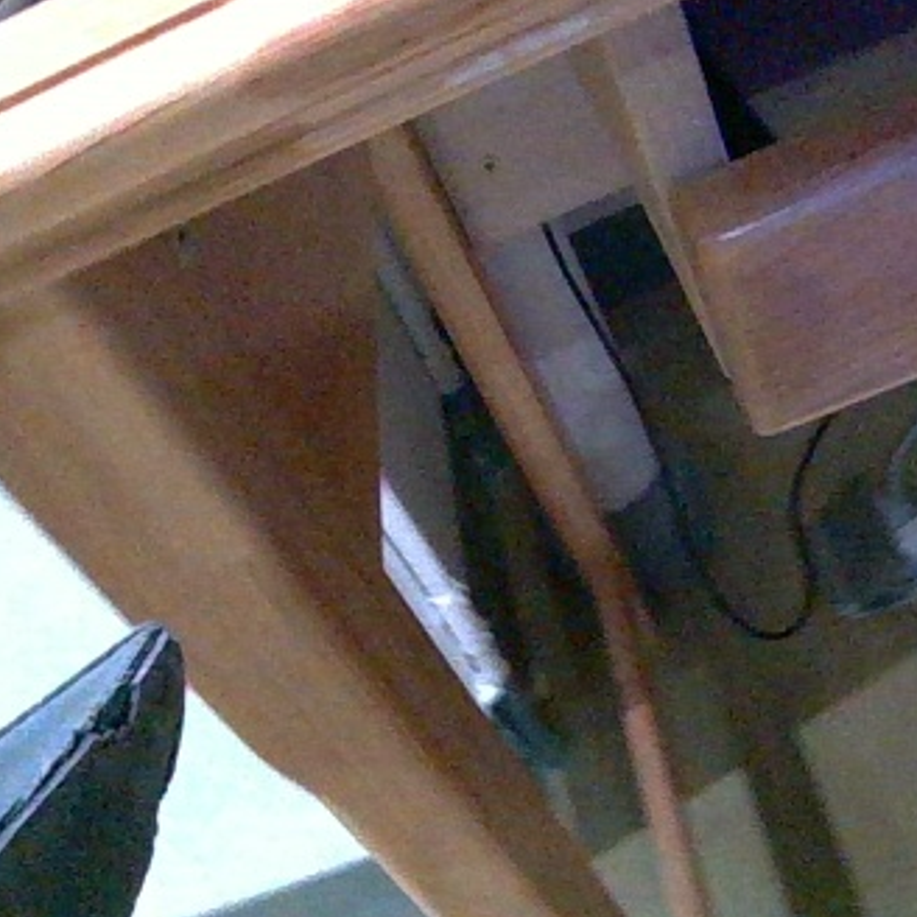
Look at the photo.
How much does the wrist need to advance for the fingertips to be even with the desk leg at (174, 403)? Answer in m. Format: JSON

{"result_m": 0.097}

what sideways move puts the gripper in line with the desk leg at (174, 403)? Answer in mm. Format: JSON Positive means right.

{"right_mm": -71}

